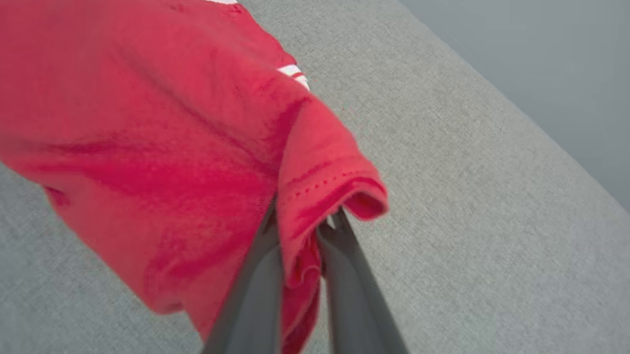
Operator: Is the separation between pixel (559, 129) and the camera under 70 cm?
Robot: yes
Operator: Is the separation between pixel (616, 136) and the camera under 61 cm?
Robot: yes
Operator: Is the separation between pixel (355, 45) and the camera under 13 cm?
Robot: no
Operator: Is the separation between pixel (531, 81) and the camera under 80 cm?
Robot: yes
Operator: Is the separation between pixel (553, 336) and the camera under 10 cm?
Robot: no
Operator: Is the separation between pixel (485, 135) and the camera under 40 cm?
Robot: yes
